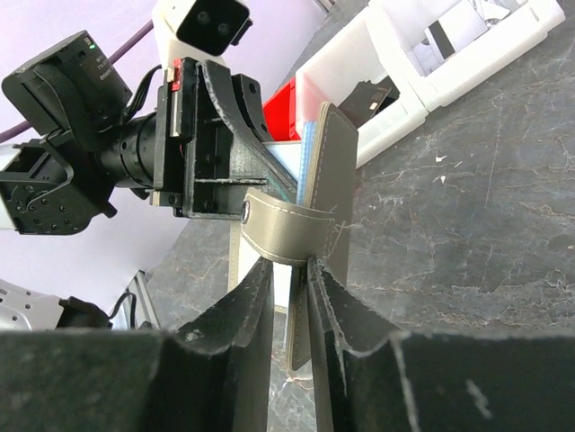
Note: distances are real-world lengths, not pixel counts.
The vector from the spot at <389, 292> to the spot at <266, 85> has a length of 67 cm.
The distance between the lens and the spot at <566, 98> is 29 cm.
The range from the camera to the spot at <389, 292> is 31 cm.
Measured from the camera, the spot at <454, 32> is 42 cm away.
Of the spot at <491, 293> and the spot at <411, 391>, the more distant from the viewpoint is the spot at <491, 293>.
The distance between the lens and the spot at <187, 112> is 24 cm.
The distance between the lens and the spot at <266, 85> is 87 cm.
